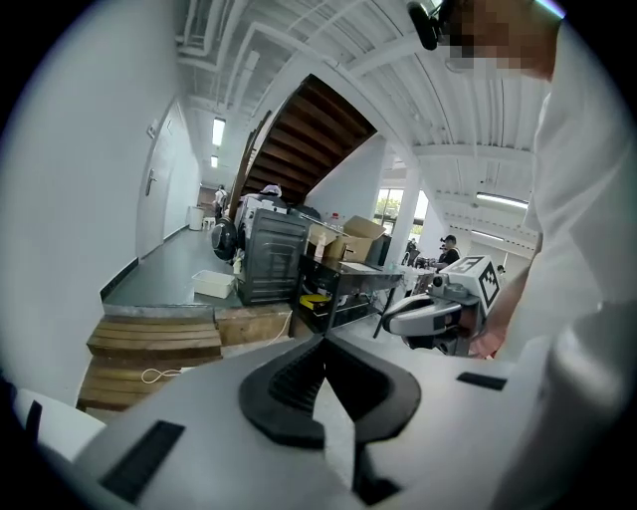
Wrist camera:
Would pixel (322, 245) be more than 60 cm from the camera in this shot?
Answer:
yep
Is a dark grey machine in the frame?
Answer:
yep
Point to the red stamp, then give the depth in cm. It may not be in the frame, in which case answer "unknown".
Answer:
unknown
